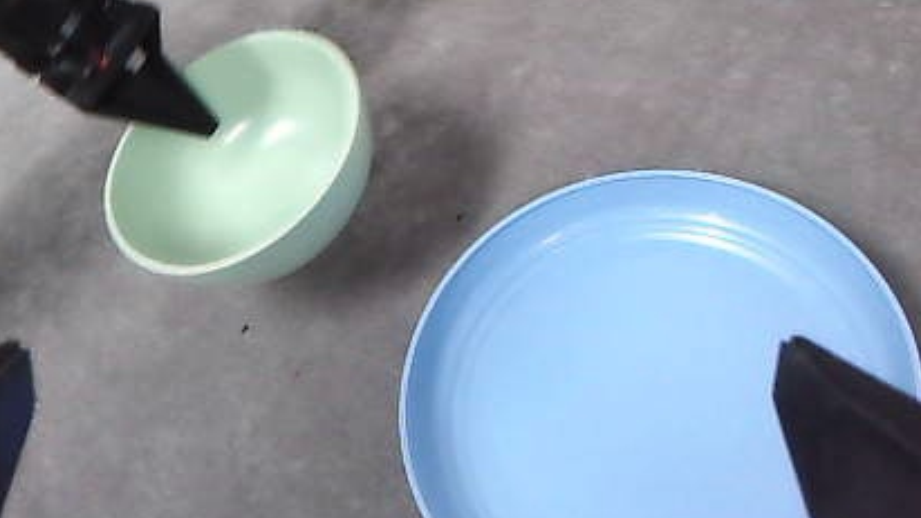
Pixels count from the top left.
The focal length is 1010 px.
Figure out the distance from the fingertips to the plate @ (592, 440).
The gap is 308 mm.

Would a 200 mm advance of the TCP along its approach vector fall short of the green bowl @ (238, 205)?
yep

To get my fingers lined up with the green bowl @ (238, 205), which way and how far do I move sideways?
Close to 85 mm to the left.

